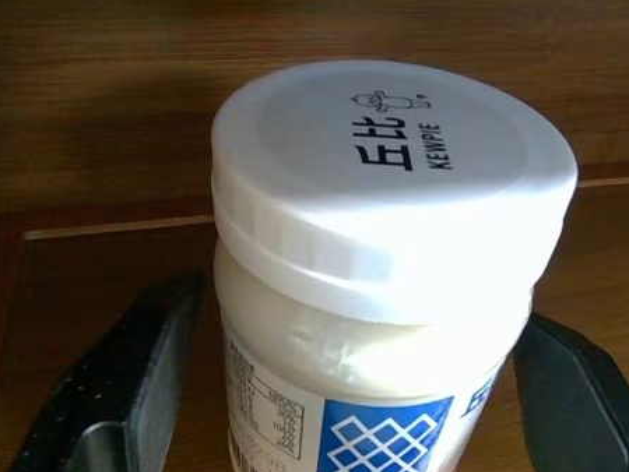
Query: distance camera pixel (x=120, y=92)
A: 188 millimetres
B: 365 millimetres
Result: A: 188 millimetres
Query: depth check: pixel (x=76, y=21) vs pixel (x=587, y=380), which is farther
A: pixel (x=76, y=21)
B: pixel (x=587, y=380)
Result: A: pixel (x=76, y=21)
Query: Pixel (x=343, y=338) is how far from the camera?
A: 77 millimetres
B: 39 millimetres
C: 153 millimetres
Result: A: 77 millimetres
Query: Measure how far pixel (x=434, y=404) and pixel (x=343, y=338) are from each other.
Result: 21 millimetres
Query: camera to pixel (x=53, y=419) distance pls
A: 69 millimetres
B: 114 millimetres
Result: A: 69 millimetres
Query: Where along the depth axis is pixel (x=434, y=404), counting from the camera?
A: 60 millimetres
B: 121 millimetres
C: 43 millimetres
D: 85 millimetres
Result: D: 85 millimetres
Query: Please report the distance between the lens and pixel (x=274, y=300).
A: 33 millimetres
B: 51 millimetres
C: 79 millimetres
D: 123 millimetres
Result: C: 79 millimetres
